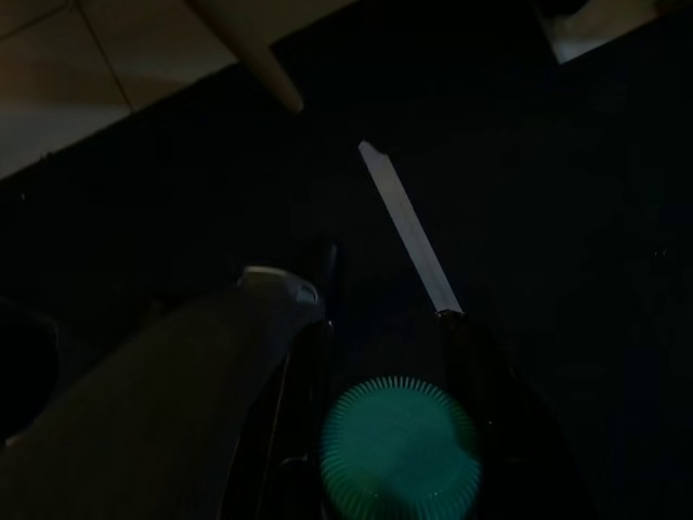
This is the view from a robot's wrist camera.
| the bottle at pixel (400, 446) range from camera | 71 mm |
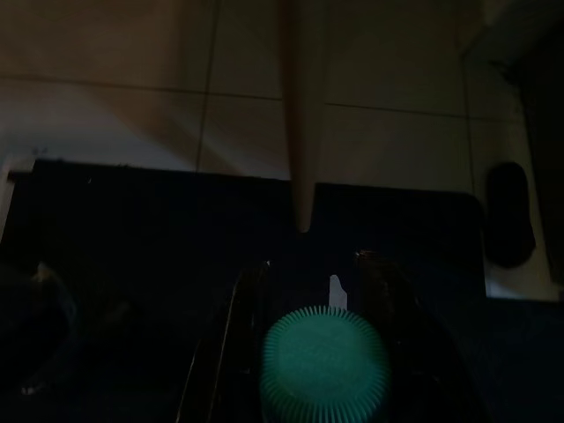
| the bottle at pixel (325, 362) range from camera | 74 mm |
